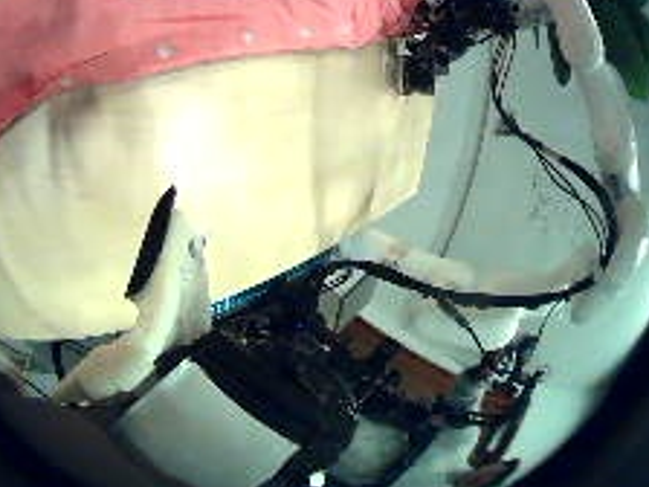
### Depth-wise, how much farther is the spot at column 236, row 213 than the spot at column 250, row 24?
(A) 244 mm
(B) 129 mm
(B)

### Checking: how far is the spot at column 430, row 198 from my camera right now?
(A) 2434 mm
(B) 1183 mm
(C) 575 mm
(B)

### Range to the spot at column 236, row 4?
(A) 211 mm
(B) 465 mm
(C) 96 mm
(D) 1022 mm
(C)

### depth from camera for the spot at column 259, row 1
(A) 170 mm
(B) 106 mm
(B)

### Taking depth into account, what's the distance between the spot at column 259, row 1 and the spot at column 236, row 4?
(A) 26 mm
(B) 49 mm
(A)

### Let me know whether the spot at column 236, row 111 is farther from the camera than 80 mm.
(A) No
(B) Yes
(B)

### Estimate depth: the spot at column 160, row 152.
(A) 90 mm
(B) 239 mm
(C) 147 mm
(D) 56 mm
(C)

